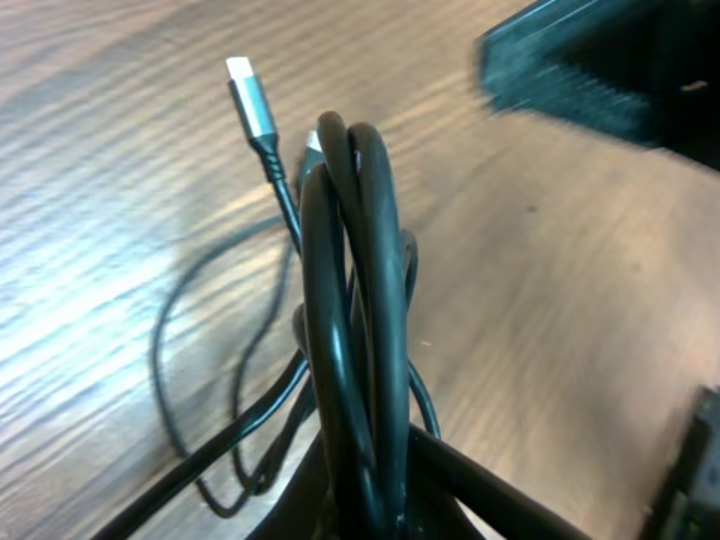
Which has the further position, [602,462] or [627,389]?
[627,389]

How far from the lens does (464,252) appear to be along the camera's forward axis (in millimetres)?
352

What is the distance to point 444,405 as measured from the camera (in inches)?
12.24

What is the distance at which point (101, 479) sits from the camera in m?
0.22

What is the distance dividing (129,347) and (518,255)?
0.906ft

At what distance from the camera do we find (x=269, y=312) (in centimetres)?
27.5

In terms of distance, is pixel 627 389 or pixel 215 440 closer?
pixel 215 440

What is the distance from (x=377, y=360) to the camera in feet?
0.23

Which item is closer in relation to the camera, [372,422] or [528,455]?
[372,422]

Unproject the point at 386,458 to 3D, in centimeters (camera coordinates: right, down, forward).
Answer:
(0.4, 2.7, 7.0)

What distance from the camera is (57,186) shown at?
0.801 feet

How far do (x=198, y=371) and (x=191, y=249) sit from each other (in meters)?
0.07

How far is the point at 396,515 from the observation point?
6.8cm

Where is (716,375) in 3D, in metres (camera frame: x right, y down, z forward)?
(0.347, 0.103, 0.457)

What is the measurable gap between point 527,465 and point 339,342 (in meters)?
0.31

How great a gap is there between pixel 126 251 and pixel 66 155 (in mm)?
57

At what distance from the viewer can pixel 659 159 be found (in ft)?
1.68
